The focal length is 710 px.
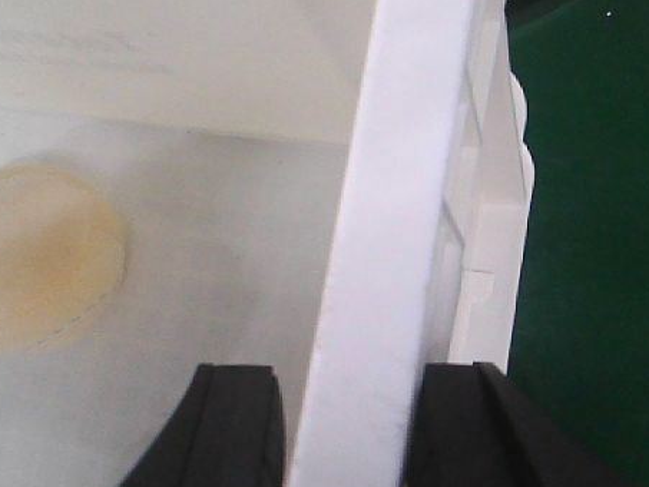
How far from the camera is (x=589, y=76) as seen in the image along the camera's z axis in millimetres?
442

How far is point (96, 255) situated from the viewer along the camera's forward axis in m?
0.36

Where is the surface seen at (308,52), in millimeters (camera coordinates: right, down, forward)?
(-6, -70, 257)

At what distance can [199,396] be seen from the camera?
0.10 metres

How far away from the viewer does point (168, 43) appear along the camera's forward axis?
0.28 m

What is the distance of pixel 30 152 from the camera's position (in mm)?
396

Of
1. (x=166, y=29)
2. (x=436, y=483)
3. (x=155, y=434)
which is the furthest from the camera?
(x=155, y=434)

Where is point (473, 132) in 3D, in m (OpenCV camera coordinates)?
(0.030, -0.023, 0.143)

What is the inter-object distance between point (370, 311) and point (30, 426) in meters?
0.30

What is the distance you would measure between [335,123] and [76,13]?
0.12m

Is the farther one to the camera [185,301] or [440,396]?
[185,301]

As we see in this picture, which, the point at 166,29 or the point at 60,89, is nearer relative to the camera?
the point at 166,29

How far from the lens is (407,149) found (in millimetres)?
108

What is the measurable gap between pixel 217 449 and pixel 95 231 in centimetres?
30.1

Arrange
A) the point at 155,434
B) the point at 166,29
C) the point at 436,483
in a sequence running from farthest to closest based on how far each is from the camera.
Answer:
the point at 155,434, the point at 166,29, the point at 436,483

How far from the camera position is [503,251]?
350 millimetres

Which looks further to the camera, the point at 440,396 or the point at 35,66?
the point at 35,66

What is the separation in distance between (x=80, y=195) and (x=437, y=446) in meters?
0.32

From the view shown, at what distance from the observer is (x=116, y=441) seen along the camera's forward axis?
1.106 ft

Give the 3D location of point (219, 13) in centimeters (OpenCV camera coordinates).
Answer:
(-3.6, -7.9, 24.2)

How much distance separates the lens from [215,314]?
348mm

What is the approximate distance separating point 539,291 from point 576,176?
7.9 cm
